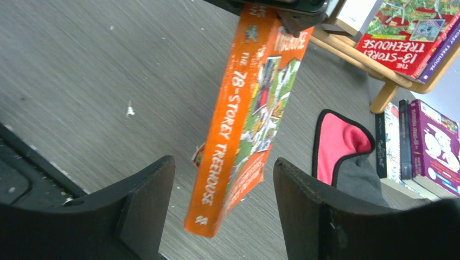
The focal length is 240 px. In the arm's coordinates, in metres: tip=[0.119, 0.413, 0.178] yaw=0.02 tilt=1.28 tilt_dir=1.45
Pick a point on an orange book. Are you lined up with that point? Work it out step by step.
Orange book: pixel (229, 159)
Spot straight below the gripper: (219, 162)
Error right in the image ≈ 0.005 m
Error up in the image ≈ 0.002 m
Image right, in the arm's axes = (cos(yaw), sin(yaw)) = (cos(0.02), sin(0.02)) = (1.000, 0.020)
Image up, in the arm's axes = (-sin(yaw), cos(yaw)) = (-0.020, 1.000)
Move = error right * image right + error up * image up = 0.005 * (1.000, 0.020) + 0.002 * (-0.020, 1.000) = (0.005, 0.002) m
Goal = tip + move = (0.119, 0.413) + (0.005, 0.002) = (0.124, 0.415) m
Length of the move = sqrt(0.005^2 + 0.002^2) = 0.005 m
Lined up (within 0.02 m)? 0.005 < 0.02, so yes
